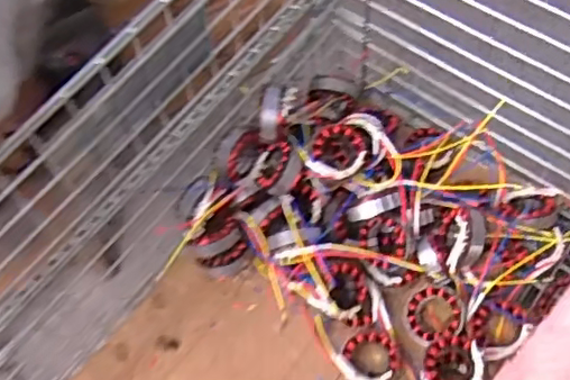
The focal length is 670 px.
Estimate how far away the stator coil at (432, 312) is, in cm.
100.2
